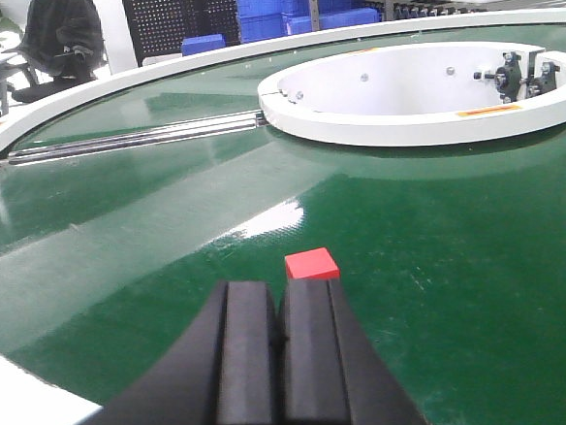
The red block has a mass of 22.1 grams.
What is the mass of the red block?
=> 22.1 grams
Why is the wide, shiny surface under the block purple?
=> The surface isn't purple; it is green.
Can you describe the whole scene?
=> A red block sits on a shiny green surface that looks like a conveyor belt with pale edges. Dark gripper fingers reach in from the bottom, close to the block. A curved white rim stands at the upper right, with some blue objects in the background.
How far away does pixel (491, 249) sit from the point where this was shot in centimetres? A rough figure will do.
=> about 43 centimetres
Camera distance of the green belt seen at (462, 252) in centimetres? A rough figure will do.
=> about 43 centimetres
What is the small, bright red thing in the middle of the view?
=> A red block
